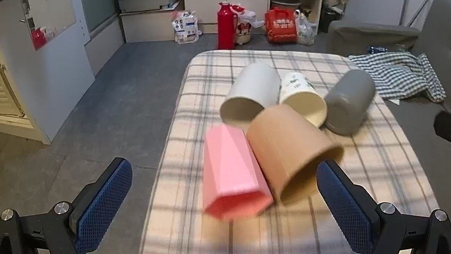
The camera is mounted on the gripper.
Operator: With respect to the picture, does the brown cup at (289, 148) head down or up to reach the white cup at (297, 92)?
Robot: up
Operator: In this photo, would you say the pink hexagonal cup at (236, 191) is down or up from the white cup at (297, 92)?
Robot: down
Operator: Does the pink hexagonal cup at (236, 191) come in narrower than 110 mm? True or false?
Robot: true
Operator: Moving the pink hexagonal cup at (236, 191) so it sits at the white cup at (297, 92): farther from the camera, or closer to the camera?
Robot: farther
